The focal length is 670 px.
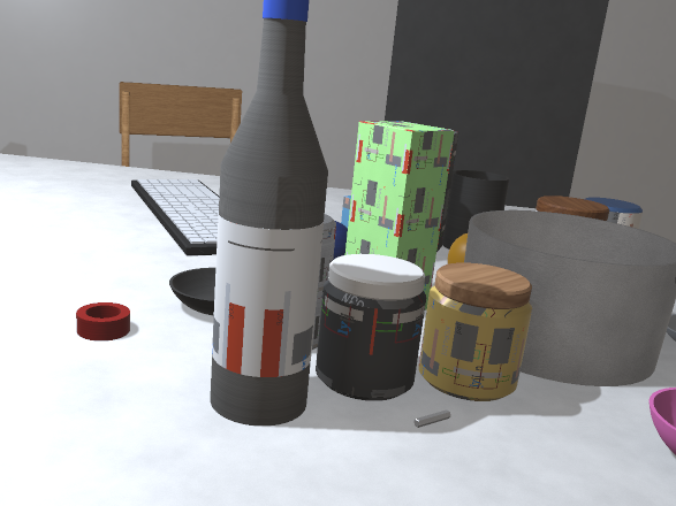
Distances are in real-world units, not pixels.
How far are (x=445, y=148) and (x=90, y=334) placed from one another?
0.395m

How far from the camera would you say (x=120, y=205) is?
109.2cm

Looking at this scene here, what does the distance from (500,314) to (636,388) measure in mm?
178

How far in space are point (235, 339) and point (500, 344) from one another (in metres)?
0.214

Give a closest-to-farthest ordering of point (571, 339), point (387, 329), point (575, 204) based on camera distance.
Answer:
point (387, 329), point (571, 339), point (575, 204)

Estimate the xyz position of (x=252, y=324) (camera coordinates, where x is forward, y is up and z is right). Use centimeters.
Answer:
(46.8, -5.0, -6.0)

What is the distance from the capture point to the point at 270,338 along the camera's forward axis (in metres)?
0.472

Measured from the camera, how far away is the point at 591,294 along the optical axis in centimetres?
59.0

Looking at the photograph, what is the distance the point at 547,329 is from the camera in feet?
1.996

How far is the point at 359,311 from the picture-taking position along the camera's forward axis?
0.520 metres

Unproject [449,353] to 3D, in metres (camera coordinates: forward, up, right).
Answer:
(0.555, -0.082, 0.091)

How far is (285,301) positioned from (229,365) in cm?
6.5

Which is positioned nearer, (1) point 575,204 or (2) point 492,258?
(2) point 492,258

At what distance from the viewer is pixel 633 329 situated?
1.986ft

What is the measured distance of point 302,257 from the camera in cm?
46.4

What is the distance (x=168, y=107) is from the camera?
7.535 ft

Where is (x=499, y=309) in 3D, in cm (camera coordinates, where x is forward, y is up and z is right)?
(54.2, -4.5, 12.7)

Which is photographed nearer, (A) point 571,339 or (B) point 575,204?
(A) point 571,339

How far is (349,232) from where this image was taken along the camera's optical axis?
0.745 metres

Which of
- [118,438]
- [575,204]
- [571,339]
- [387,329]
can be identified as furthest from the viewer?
[575,204]

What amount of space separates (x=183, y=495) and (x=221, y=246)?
166 millimetres

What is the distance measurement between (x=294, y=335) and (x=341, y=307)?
2.38 inches
